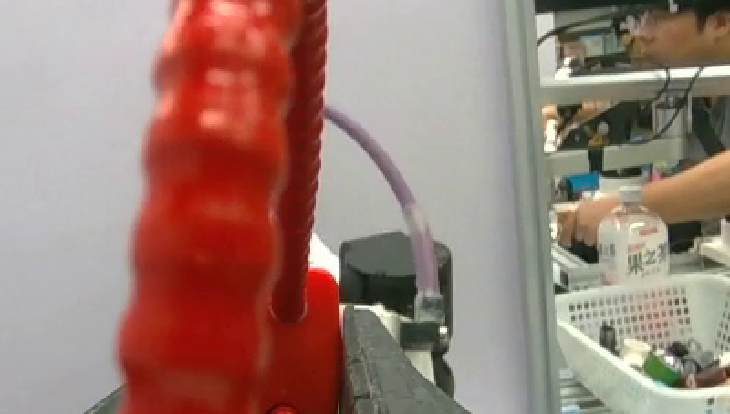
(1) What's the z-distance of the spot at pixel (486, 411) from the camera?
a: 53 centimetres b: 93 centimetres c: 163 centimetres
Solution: b
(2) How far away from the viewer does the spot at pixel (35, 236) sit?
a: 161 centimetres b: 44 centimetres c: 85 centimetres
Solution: c
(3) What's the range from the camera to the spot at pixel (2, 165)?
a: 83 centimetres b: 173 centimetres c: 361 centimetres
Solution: a
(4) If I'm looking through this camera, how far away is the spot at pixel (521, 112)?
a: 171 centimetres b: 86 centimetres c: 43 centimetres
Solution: b
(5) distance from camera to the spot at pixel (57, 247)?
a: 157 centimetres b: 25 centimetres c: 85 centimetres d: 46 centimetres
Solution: c
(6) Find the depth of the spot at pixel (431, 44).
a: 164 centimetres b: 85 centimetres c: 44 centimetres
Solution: b
